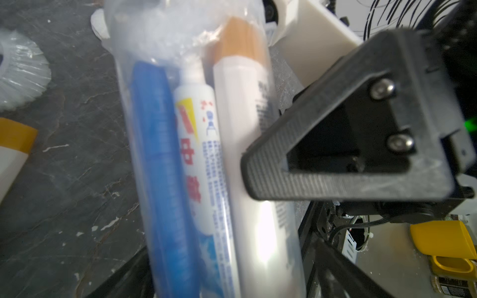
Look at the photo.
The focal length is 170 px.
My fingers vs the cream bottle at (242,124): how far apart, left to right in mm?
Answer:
Right 2 millimetres
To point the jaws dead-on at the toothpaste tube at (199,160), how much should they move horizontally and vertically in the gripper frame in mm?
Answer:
Left 14 millimetres; up 58 millimetres
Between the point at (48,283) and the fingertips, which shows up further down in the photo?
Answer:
The point at (48,283)
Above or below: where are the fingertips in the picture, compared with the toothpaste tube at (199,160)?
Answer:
Below
